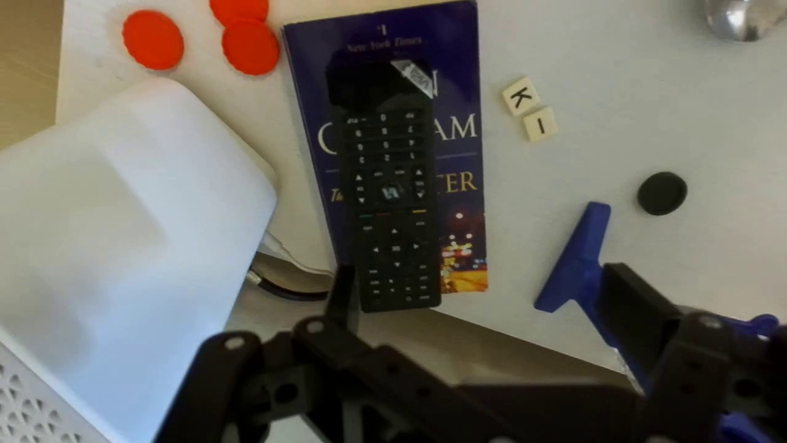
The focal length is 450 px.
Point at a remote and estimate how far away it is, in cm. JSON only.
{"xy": [381, 103], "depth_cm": 23.4}
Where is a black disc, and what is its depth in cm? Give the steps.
Position in the image: (662, 192)
Edge pixels: (647, 178), (677, 208)
Span in pixels = sqrt((677 - 647)^2 + (208 - 178)^2) = 42 px
Physical span ≈ 3.2 cm
Distance from the camera = focal length * physical span / span in pixels = 450 * 3.2 / 42 = 34.3 cm
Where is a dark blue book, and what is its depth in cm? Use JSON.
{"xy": [425, 32], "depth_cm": 24.2}
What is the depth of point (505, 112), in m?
0.29
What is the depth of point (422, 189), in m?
0.26
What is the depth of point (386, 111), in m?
0.24
